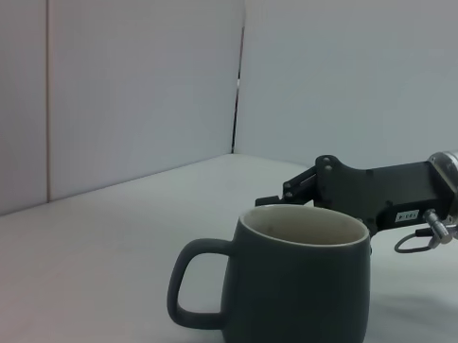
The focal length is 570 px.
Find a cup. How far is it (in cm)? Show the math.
Pixel: (291, 318)
Edges: (171, 280), (368, 300)
Size in the image = √((368 − 171)² + (300 − 280)²) = 198 px
Actual size ≈ 11.7 cm
Depth = focal length × actual size ÷ size in the image = 570 × 11.7 ÷ 198 = 33.7 cm
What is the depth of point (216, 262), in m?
0.51
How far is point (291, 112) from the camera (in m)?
0.89
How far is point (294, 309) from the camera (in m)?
0.32
